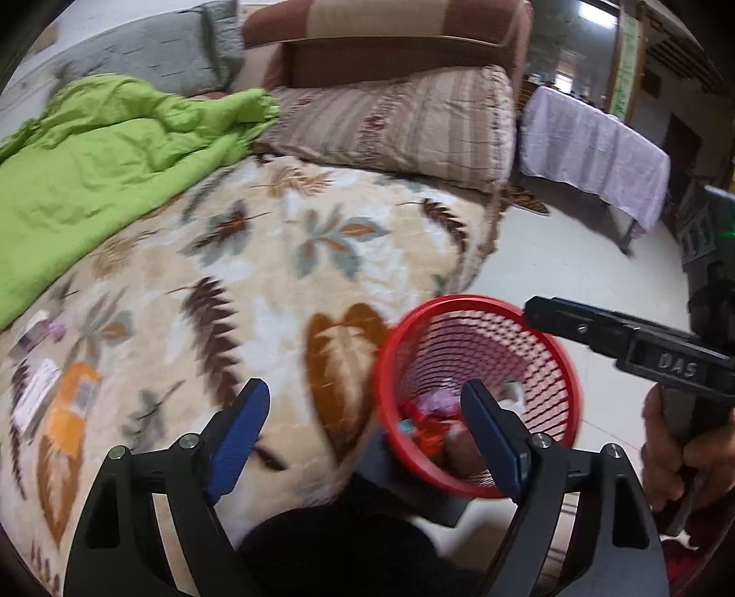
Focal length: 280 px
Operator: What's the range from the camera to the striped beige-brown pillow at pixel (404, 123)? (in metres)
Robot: Maybe 0.478 metres.
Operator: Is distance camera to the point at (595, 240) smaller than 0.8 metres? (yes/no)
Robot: No
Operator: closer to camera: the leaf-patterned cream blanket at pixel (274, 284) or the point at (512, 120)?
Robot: The leaf-patterned cream blanket at pixel (274, 284).
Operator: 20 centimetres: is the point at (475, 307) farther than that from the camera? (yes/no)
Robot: Yes
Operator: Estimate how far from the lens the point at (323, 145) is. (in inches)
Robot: Its depth is about 21.2 inches.
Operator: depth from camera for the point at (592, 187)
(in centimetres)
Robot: The point at (592, 187) sits about 120.6 centimetres away.
